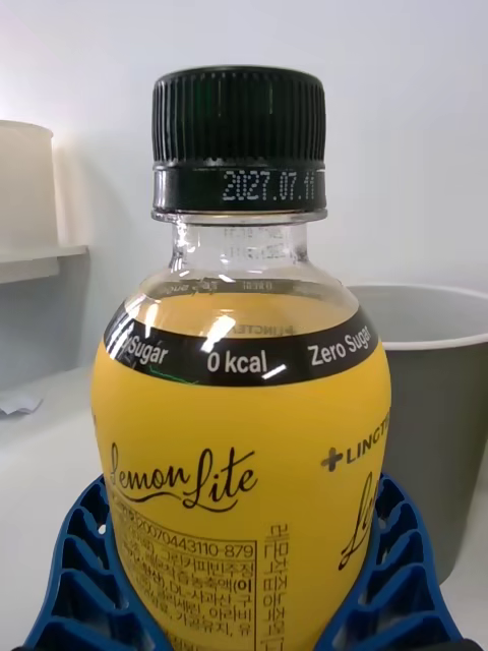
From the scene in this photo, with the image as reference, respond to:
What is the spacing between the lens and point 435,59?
370 millimetres

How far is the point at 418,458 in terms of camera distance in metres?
0.278

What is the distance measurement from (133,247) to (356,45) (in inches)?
19.81

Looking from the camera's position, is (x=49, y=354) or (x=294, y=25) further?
(x=49, y=354)

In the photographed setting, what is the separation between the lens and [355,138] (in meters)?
0.436

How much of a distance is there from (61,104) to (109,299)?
1.294 feet

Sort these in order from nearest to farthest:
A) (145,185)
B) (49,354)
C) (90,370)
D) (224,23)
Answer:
(224,23) → (145,185) → (90,370) → (49,354)

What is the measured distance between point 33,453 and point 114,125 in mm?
562

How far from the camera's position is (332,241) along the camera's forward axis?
487 millimetres

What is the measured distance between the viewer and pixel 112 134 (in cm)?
71.5

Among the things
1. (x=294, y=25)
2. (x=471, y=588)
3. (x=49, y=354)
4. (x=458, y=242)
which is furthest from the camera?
(x=49, y=354)

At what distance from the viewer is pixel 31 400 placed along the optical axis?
0.727 meters

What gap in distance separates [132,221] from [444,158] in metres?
0.541

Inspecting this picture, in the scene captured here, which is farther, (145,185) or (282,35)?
(145,185)

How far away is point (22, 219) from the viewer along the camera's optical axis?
80.2 centimetres

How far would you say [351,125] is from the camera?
17.15 inches

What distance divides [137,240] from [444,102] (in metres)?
0.545

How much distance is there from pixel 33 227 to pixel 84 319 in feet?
0.765

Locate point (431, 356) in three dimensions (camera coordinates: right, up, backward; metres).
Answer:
(0.118, -0.019, -0.247)

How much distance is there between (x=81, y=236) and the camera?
0.863m

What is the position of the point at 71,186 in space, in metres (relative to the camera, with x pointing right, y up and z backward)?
(-0.360, 0.294, -0.834)

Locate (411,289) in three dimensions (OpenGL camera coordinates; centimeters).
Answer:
(16.9, 3.7, -39.9)

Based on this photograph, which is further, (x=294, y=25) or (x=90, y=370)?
(x=90, y=370)
